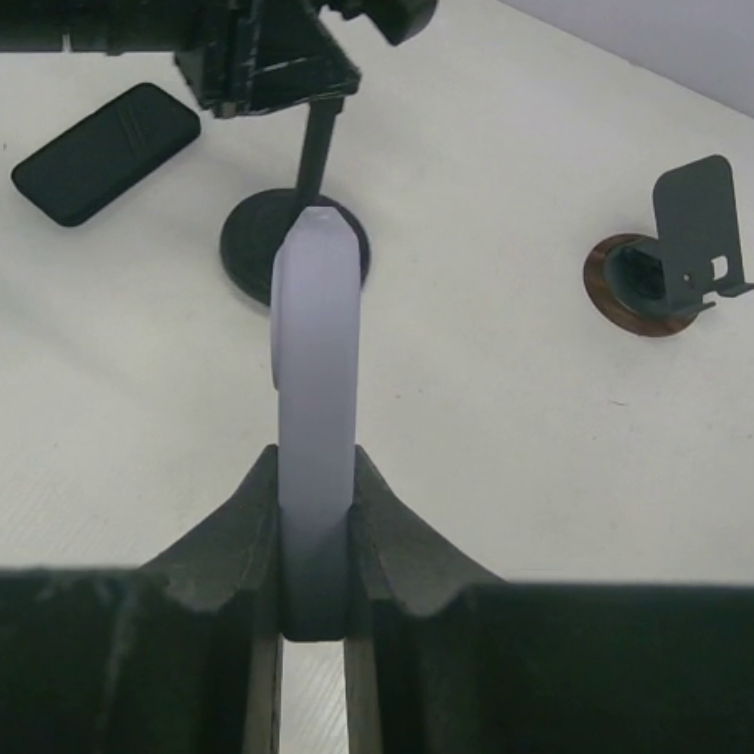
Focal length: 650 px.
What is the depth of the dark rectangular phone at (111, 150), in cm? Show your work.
True size ≈ 14.8 cm
Edge pixels: (36, 204), (178, 103)
Apparent size = sqrt((178 - 36)^2 + (204 - 103)^2) = 174 px
Depth = focal length * true size / apparent size = 650 * 14.8 / 174 = 55.3 cm
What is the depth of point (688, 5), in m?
0.564
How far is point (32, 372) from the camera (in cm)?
44.5
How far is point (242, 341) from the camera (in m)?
0.466
